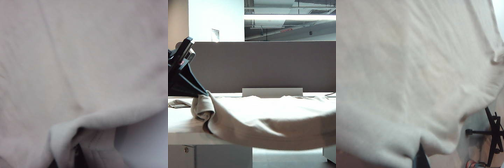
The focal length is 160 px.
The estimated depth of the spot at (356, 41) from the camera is 6.4 in.
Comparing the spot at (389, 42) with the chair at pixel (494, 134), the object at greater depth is the chair at pixel (494, 134).
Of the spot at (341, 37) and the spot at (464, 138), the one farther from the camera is the spot at (464, 138).
